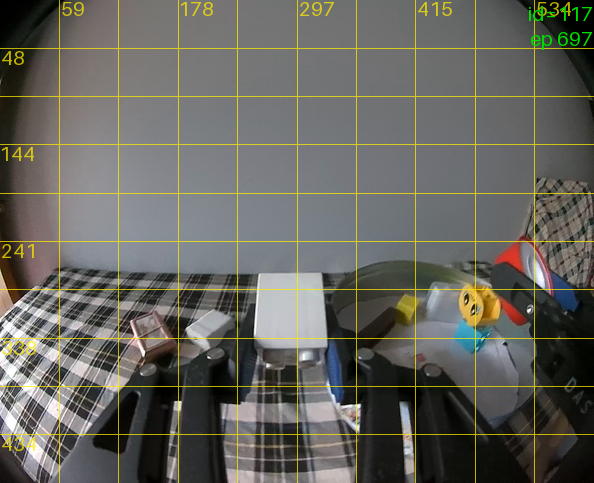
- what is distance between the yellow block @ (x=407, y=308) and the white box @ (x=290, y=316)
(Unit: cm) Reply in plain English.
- I get 21.8 centimeters.
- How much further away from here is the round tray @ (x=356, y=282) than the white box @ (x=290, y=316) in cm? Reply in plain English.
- My estimate is 18.0 centimeters.
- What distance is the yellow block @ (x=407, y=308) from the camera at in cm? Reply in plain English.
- Depth: 25.3 centimeters.
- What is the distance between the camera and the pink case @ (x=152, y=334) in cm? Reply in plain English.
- It's roughly 21.3 centimeters from the lens.
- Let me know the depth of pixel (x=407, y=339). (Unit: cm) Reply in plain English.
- Roughly 23.7 centimeters.
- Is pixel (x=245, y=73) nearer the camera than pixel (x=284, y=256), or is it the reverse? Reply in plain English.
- It's pixel (x=245, y=73).
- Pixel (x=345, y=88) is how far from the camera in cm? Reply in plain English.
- It's roughly 28.7 centimeters from the lens.
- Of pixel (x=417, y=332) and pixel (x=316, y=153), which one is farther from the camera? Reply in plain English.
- My answer is pixel (x=316, y=153).
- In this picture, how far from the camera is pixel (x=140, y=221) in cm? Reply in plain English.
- It's about 34.6 centimeters away.
